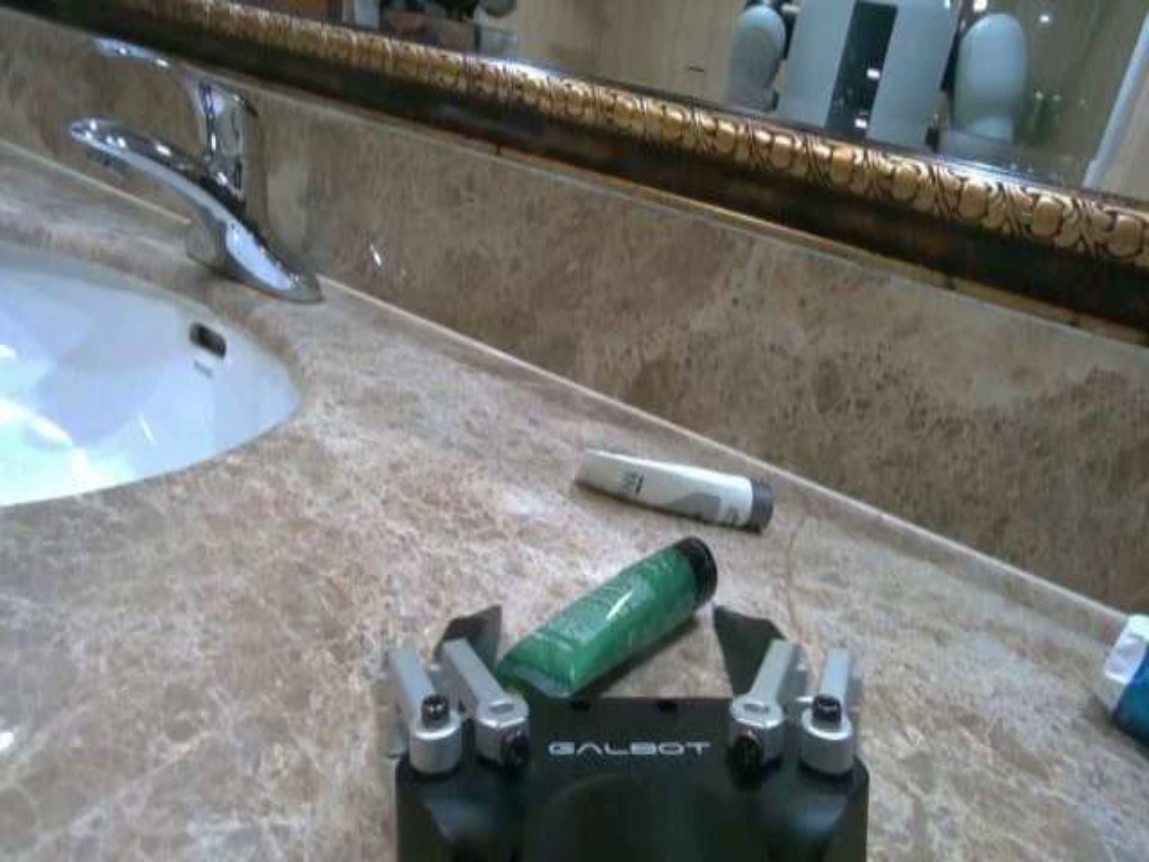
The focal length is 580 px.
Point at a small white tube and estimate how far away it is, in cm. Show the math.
Position in the image: (674, 487)
Edge pixels: (578, 472), (772, 507)
Span in the image = sqrt((772 - 578)^2 + (507 - 472)^2) = 197 px
Actual span: about 11.5 cm
Depth = focal length * actual span / span in the image = 580 * 11.5 / 197 = 33.9 cm
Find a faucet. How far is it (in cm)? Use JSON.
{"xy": [203, 171], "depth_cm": 46.8}
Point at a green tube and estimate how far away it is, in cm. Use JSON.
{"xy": [611, 616], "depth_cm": 21.4}
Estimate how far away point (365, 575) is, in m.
0.232
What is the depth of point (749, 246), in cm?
42.3
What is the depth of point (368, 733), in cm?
17.2
